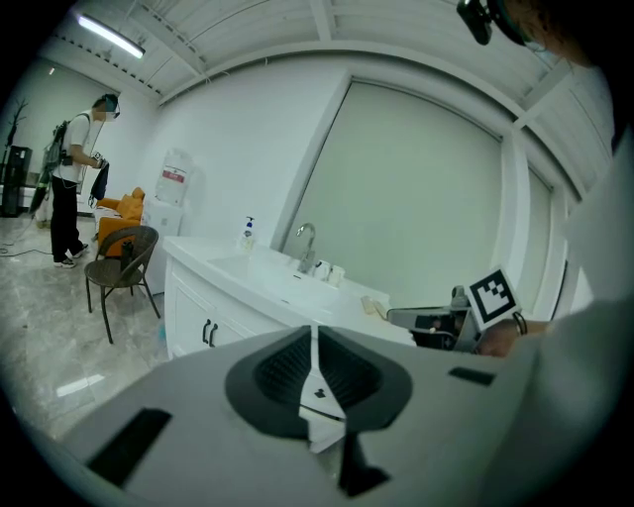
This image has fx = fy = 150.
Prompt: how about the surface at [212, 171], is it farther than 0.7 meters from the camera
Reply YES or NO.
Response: YES

